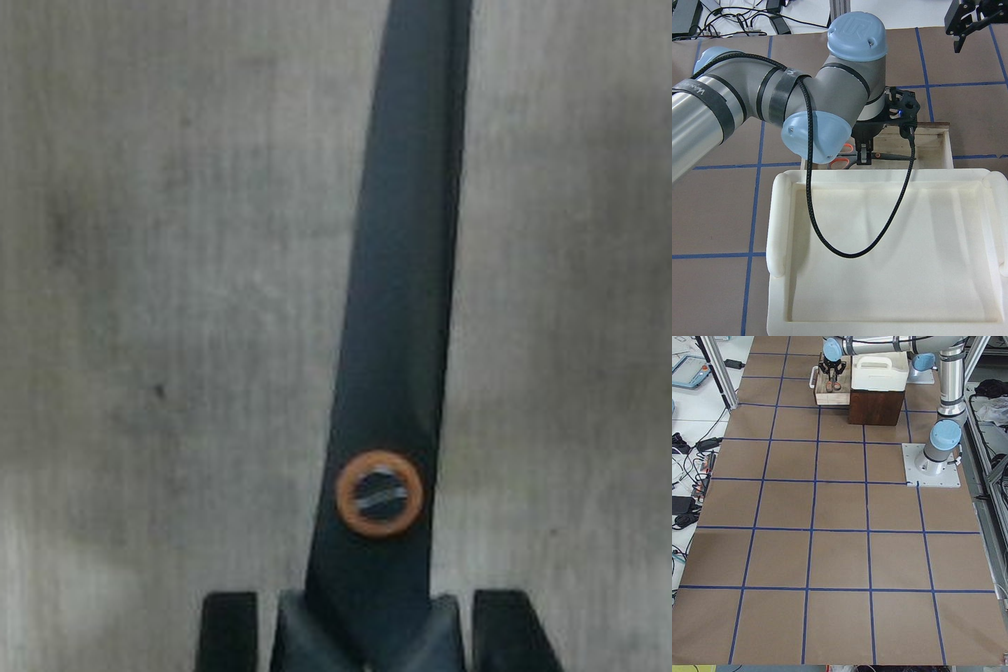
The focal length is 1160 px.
Q: Of the spot at pixel (151,286) and the scissors at pixel (408,358), which is a longer way from the camera?
A: the spot at pixel (151,286)
Q: distance from camera to the spot at pixel (218,616)?
A: 15.1 cm
Q: Depth reading at the spot at pixel (376,200)?
A: 13.6 cm
Q: Measure the straight-line distance from the scissors at pixel (408,358) to the spot at pixel (268,126).
A: 4.9 cm
Q: how far apart the spot at pixel (560,73) and the spot at pixel (128,503)
A: 8.7 cm
Q: distance camera the spot at pixel (560,73)
A: 16.3 cm
Q: depth of the spot at pixel (268,126)
A: 16.6 cm
Q: Roughly how far is the spot at pixel (376,200) from the spot at pixel (218,616) in the actual scene?
A: 5.8 cm
